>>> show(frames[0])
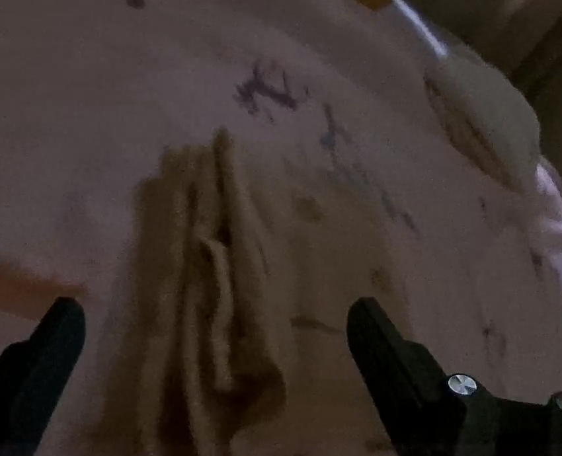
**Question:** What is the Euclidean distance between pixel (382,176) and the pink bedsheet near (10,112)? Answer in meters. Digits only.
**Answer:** 0.385

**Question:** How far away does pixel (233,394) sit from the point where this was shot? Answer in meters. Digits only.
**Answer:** 0.176

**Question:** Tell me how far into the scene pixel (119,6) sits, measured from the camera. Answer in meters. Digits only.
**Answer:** 0.361

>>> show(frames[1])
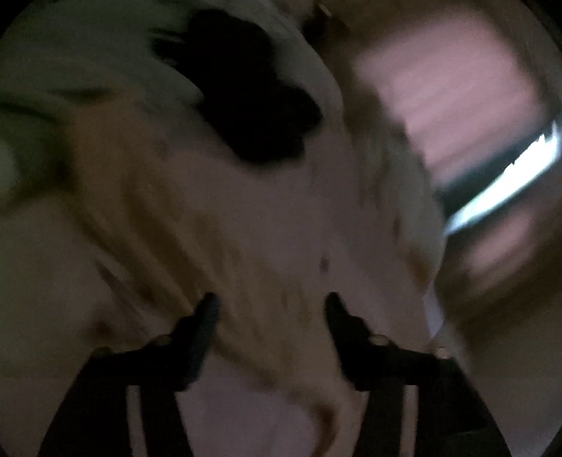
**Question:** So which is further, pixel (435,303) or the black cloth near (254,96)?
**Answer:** pixel (435,303)

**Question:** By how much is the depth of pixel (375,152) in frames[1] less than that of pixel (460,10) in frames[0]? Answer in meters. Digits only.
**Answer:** 0.654

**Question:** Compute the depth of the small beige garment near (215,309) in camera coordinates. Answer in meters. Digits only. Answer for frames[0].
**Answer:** 0.188

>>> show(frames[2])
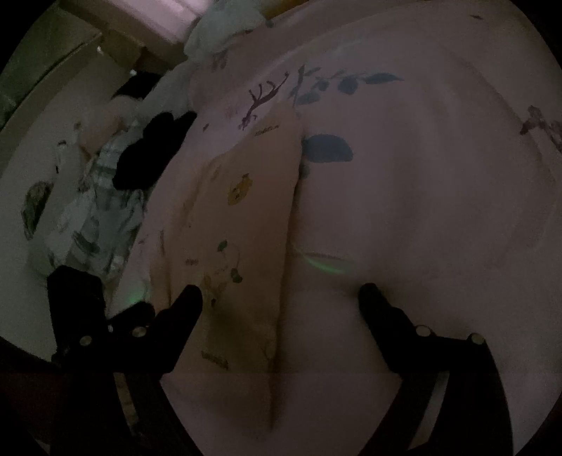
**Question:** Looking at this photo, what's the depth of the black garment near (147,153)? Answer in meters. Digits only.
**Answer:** 0.559

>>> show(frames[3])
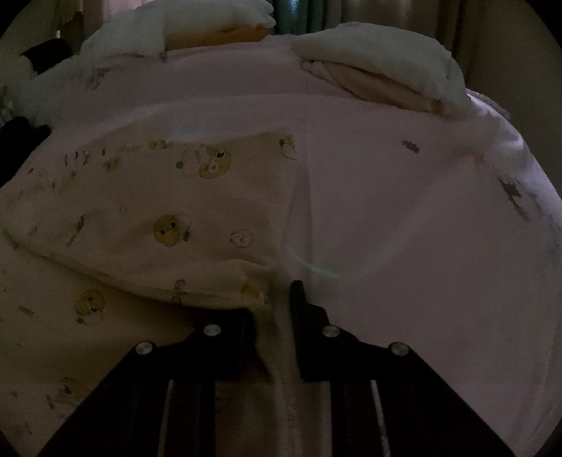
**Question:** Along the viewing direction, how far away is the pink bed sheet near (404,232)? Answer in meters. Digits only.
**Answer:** 0.133

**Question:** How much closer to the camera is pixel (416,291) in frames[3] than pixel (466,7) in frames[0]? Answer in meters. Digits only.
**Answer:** 1.168

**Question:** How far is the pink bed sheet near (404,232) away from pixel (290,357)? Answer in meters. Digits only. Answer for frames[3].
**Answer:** 0.103

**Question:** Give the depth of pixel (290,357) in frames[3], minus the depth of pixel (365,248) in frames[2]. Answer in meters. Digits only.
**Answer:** -0.021

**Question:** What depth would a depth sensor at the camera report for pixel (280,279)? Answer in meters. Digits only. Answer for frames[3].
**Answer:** 0.113

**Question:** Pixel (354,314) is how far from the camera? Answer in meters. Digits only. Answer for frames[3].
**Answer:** 0.099

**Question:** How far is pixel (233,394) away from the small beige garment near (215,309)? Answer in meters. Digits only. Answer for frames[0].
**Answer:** 0.041

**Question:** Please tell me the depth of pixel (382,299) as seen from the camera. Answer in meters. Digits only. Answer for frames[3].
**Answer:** 0.103

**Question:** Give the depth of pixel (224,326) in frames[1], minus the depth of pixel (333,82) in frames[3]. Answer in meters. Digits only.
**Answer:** -0.117

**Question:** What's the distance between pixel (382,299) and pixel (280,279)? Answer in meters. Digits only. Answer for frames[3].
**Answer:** 0.053

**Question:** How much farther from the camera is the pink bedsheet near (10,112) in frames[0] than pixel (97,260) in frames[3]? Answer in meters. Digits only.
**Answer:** 0.106

